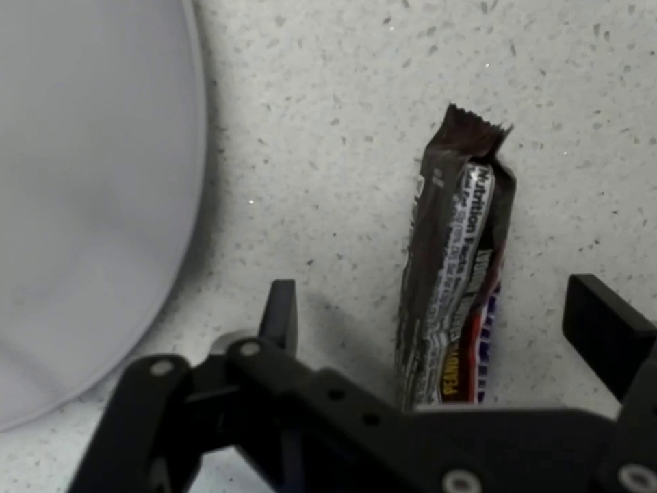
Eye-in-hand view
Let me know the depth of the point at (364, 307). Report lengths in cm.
18.8 cm.
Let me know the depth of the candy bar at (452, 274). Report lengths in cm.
15.1 cm.
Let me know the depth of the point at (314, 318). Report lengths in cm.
19.0 cm.
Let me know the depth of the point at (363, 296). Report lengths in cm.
18.6 cm.
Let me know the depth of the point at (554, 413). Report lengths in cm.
9.1 cm.
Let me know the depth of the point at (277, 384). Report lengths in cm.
9.8 cm.
